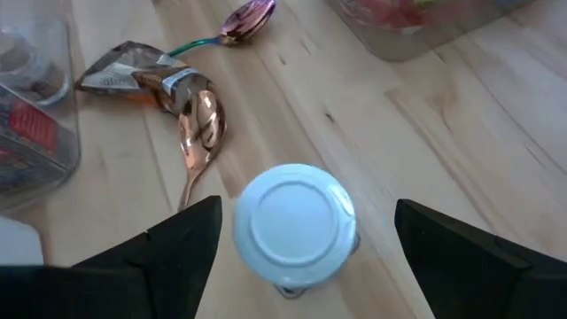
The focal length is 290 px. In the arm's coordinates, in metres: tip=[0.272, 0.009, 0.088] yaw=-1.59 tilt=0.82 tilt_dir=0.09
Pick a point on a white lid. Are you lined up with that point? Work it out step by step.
White lid: pixel (294, 225)
Where the gripper would land, going straight down: (311, 210)
Offset right in the picture: about -0.007 m
Offset up in the picture: about -0.006 m
Picture right, in the arm's axes = (cos(yaw), sin(yaw)) = (cos(-1.59), sin(-1.59)) = (-0.019, -1.000)
Picture up, in the arm's axes = (-sin(yaw), cos(yaw)) = (1.000, -0.019)
Move = offset right * picture right + offset up * picture up = -0.007 * (-0.019, -1.000) + (-0.006) * (1.000, -0.019) = (-0.006, 0.007) m
Target = tip + move = (0.272, 0.009) + (-0.006, 0.007) = (0.266, 0.016) m
Length of the move = sqrt((-0.006)^2 + 0.007^2) = 0.009 m
Lined up (within 0.02 m)? 0.009 < 0.02, so yes
